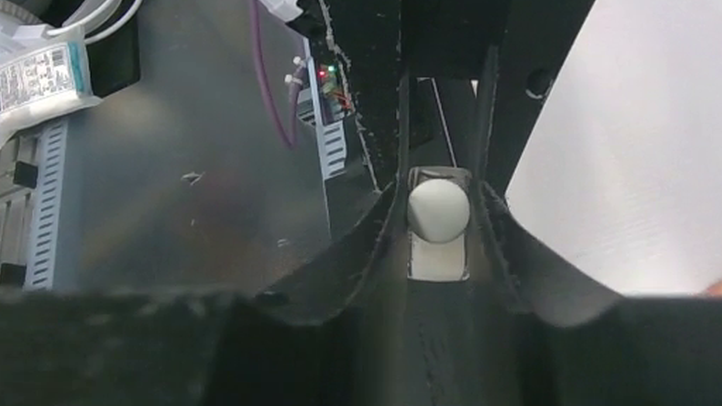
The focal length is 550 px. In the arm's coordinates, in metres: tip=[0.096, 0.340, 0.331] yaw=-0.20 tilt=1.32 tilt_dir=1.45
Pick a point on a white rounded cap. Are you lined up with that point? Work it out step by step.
White rounded cap: pixel (439, 203)
Spot straight below the gripper: (438, 194)
Gap right in the image: about 0.006 m
Gap up in the image: about -0.007 m
Image right, in the arm's axes = (cos(yaw), sin(yaw)) = (cos(-0.20), sin(-0.20)) = (0.980, -0.199)
Image up, in the arm's axes = (-sin(yaw), cos(yaw)) = (0.199, 0.980)
Move = gap right * image right + gap up * image up = 0.006 * (0.980, -0.199) + (-0.007) * (0.199, 0.980) = (0.004, -0.008) m
New position = tip + move = (0.096, 0.340) + (0.004, -0.008) = (0.100, 0.332) m
Length of the move = sqrt(0.004^2 + (-0.008)^2) = 0.009 m
Lined up (within 0.02 m)? 0.009 < 0.02, so yes
